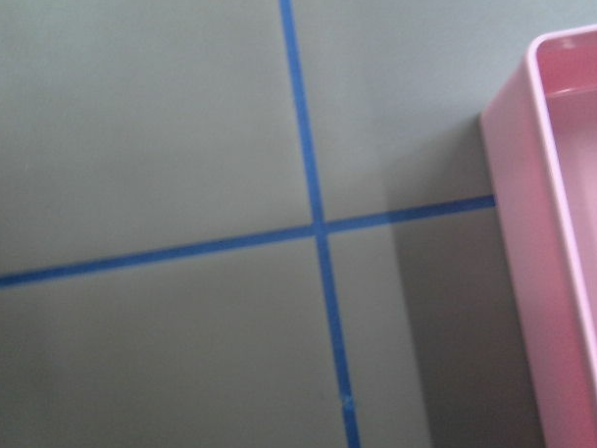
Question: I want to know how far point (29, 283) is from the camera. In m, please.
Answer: about 0.371 m

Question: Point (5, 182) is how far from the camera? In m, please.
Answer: about 0.379 m

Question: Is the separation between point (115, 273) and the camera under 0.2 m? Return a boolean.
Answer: false

